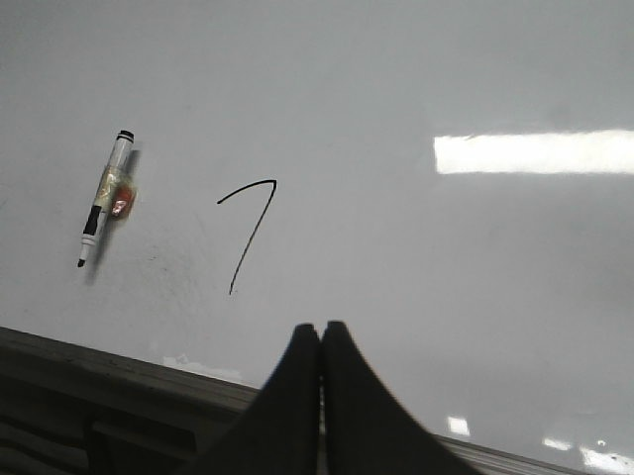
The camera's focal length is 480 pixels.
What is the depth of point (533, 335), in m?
0.307
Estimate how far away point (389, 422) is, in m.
0.073
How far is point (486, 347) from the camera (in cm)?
31.5
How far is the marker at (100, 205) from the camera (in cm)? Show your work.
Real size ≈ 13.6 cm
Edges: (78, 266), (129, 132)
Size in pixels = √((129 - 78)² + (266 - 132)²) = 143 px
Depth = focal length × real size / size in pixels = 480 × 13.6 / 143 = 45.7 cm
